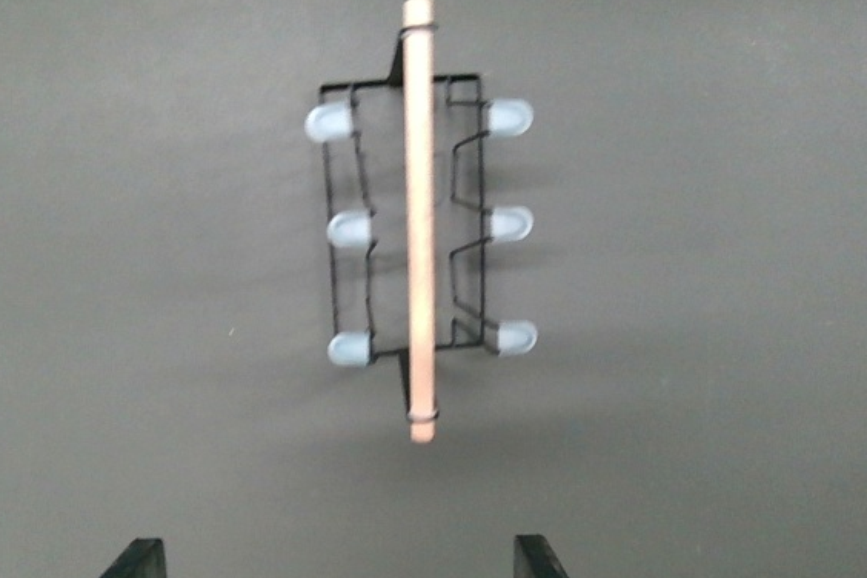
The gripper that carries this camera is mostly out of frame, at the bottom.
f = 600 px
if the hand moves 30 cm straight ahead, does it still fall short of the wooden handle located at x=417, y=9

No.

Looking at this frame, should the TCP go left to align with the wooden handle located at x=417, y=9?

No.

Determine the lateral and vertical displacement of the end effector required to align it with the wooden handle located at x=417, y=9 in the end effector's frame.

Right 3.0 cm / up 22.9 cm.

